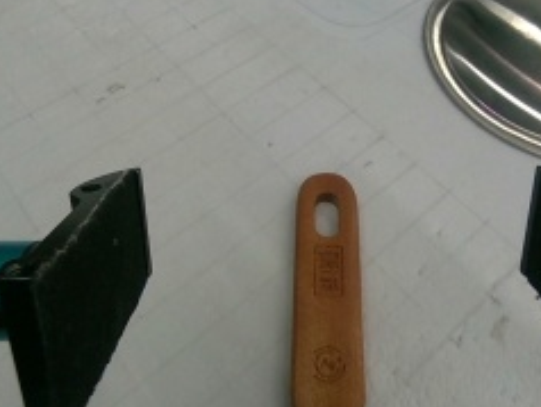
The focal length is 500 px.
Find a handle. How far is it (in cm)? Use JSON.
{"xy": [328, 344], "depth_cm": 16.9}
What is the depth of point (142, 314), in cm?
18.3
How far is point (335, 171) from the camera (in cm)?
21.8
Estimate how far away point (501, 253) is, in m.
0.199
